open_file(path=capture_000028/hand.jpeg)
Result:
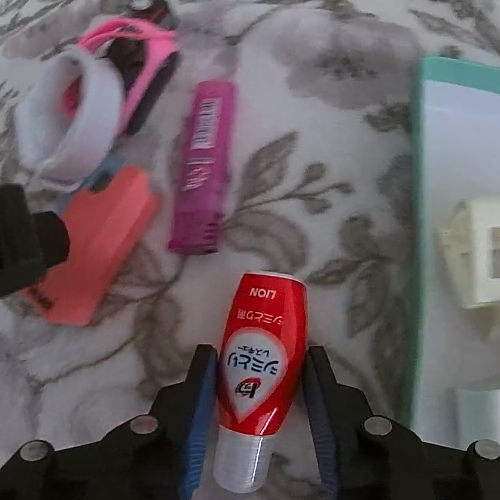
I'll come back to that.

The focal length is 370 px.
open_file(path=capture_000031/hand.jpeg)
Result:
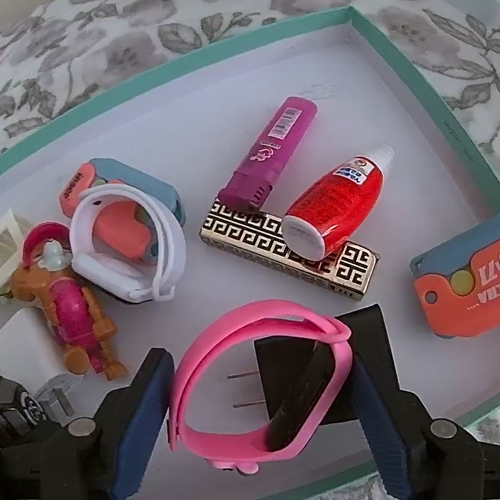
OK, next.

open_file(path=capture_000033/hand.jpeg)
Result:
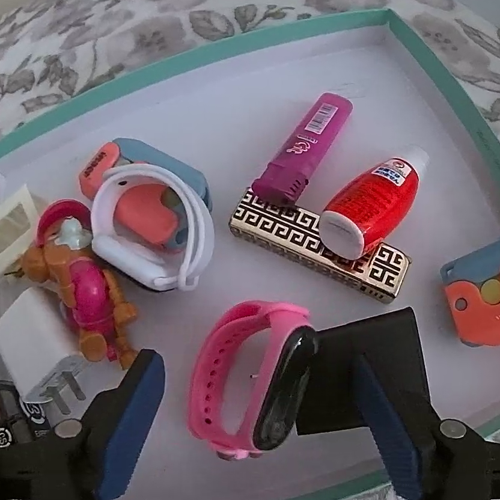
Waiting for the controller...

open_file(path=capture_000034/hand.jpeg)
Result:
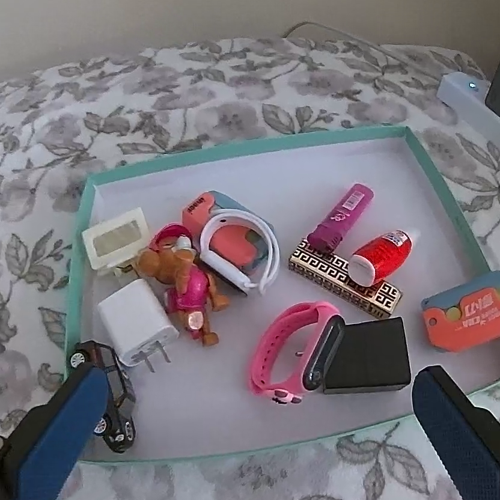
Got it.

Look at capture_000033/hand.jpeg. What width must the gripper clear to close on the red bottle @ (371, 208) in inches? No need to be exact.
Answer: 1 in
